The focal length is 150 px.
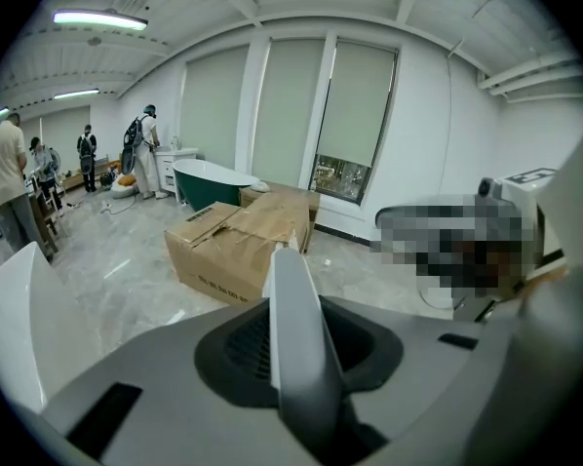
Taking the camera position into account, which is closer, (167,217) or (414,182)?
(414,182)

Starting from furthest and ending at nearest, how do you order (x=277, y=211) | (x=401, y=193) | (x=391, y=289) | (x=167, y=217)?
(x=167, y=217) > (x=401, y=193) > (x=391, y=289) > (x=277, y=211)

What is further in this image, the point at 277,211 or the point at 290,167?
the point at 290,167

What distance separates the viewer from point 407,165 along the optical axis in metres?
1.303

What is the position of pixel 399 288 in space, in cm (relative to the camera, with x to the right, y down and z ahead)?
(112.1, 58.5, 129.5)

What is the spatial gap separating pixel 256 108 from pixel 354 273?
7.744 ft

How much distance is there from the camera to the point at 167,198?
2.063 metres

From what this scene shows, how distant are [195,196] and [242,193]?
0.783 m

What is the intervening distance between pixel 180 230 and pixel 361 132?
205.5 cm

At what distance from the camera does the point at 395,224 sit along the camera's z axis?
0.115 meters

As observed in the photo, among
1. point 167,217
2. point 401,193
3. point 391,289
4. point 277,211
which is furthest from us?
point 167,217

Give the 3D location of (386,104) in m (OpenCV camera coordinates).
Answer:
(1.124, -1.487, 1.187)

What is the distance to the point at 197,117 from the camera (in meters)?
1.812

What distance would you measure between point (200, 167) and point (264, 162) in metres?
0.968

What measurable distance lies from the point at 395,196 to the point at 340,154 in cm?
84.4

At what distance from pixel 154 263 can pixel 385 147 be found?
2.566m

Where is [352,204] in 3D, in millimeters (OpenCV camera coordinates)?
(827, -386, 1886)

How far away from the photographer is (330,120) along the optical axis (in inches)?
58.72

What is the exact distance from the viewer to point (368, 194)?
5.291 feet

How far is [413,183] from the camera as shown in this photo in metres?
1.360

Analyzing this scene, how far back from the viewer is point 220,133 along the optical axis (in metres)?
1.863

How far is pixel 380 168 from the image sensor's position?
4.674 feet

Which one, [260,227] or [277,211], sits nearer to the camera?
[260,227]
